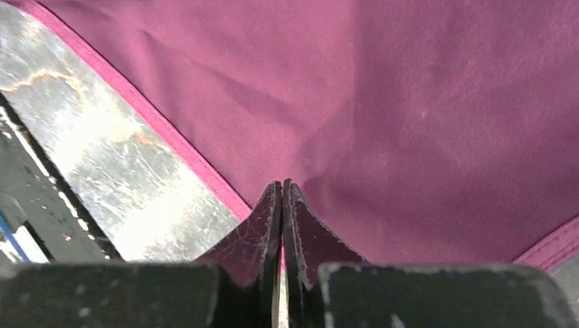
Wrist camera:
Query: Okay, pixel column 71, row 101 versus pixel column 229, row 97: which one's closer to the camera?
Result: Pixel column 229, row 97
Query: camera to pixel column 218, row 16 distance pls
Report lengths in cm.
Result: About 16.5 centimetres
Query: Distance from camera to pixel column 127, row 298: does it exceed 2 centimetres?
Result: Yes
Query: What's the z-distance of pixel column 381, row 135 from the camera (cm)?
Result: About 15.1 centimetres
Query: Work out how far pixel column 432, row 176 is from the camera's viewpoint. Report lengths in cm.
Result: About 14.7 centimetres
Query: Is pixel column 410, row 214 out past 7.6 centimetres from the camera?
Result: Yes
